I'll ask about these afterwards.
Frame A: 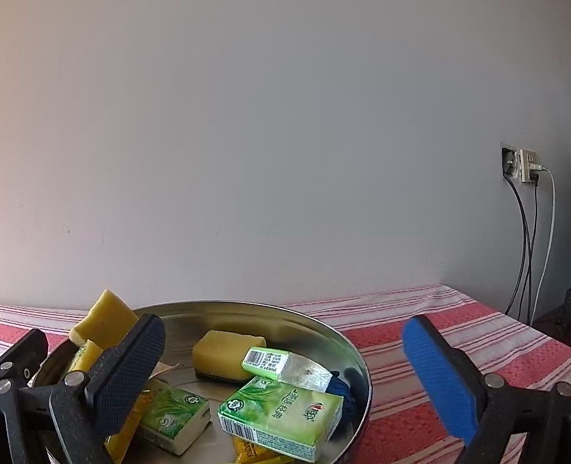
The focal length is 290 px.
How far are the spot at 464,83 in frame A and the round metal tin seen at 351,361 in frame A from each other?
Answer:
approx 602 millimeters
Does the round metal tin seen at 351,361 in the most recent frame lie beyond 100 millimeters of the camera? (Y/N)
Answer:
Y
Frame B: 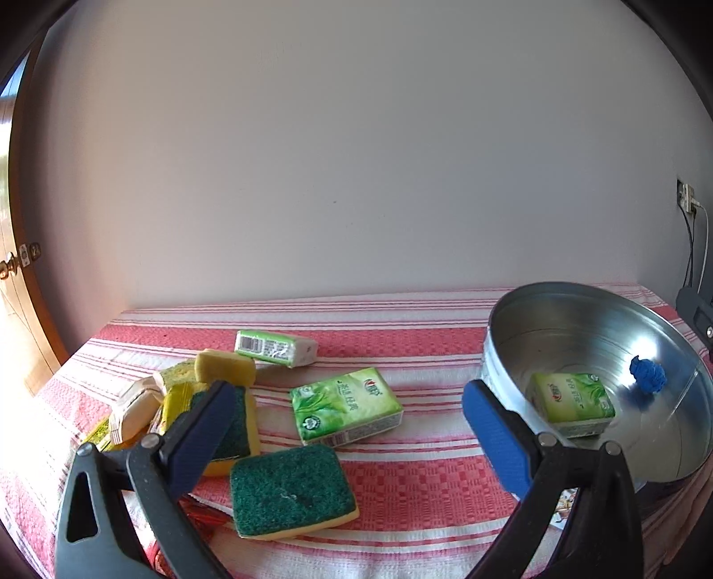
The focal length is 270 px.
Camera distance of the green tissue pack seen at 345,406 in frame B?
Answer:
The camera is 182 millimeters from the green tissue pack seen at 345,406 in frame B.
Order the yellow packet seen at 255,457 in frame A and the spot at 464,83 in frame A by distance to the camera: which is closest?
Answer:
Should be the yellow packet seen at 255,457 in frame A.
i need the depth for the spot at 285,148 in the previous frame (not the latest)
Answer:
Depth: 440 millimeters.
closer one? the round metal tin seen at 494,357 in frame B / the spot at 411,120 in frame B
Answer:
Closer: the round metal tin seen at 494,357 in frame B
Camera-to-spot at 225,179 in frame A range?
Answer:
Somewhere near 430 millimeters.
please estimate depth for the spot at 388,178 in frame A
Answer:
The spot at 388,178 in frame A sits about 484 millimeters away.
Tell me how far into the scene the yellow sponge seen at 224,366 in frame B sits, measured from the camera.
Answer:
I'd say 199 millimeters.
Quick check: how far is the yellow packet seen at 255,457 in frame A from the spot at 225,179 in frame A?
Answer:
About 366 millimeters apart.
